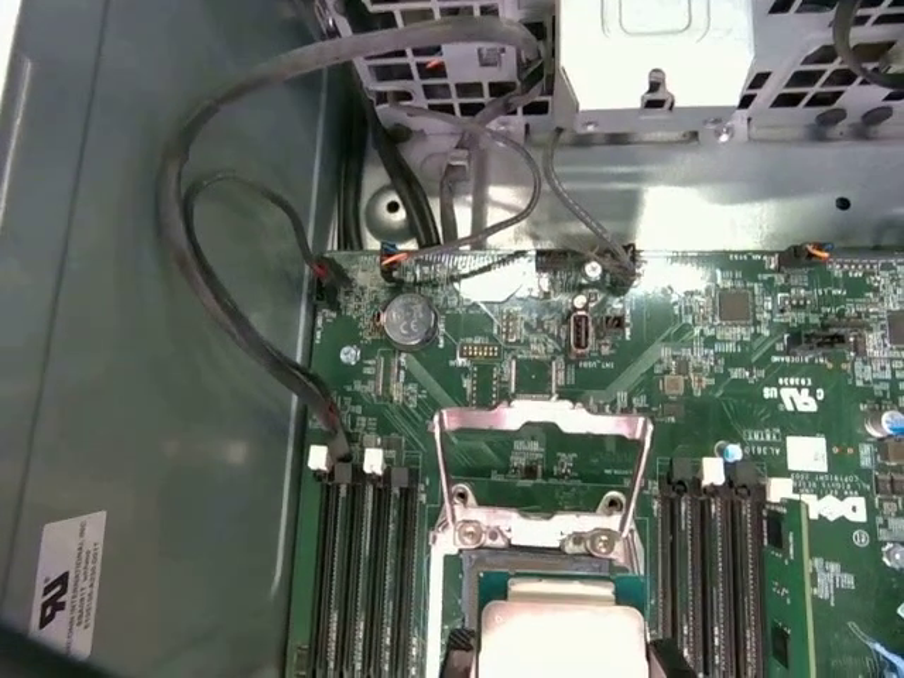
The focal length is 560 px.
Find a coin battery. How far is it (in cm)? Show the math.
Pixel: (410, 319)
Edges: (395, 297), (424, 346)
Span in pixels = √((424 − 395)² + (346 − 297)²) = 57 px
Actual span ≈ 2.2 cm
Depth = focal length × actual span / span in pixels = 560 × 2.2 / 57 = 21.6 cm
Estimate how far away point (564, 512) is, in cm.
19.8
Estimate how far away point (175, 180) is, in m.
0.131
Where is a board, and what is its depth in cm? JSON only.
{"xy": [733, 367], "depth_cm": 20.5}
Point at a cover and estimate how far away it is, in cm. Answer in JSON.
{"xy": [544, 413], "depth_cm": 15.6}
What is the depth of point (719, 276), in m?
0.211
